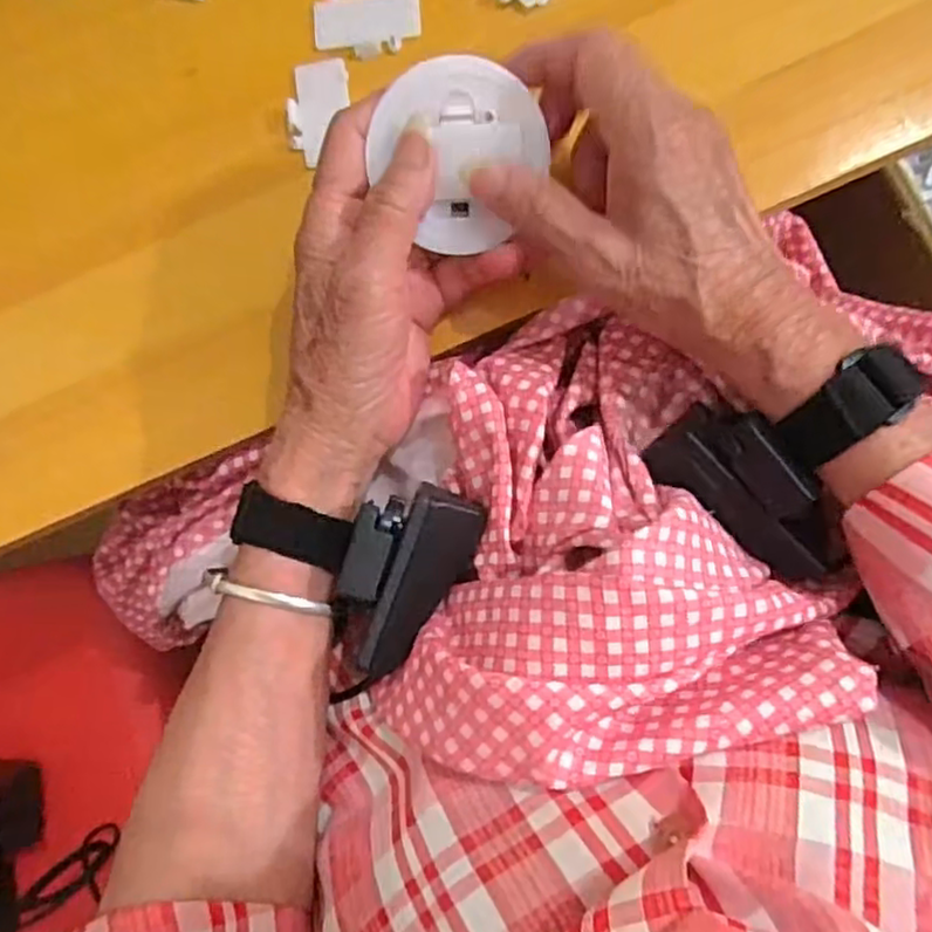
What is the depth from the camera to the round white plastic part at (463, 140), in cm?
29.2
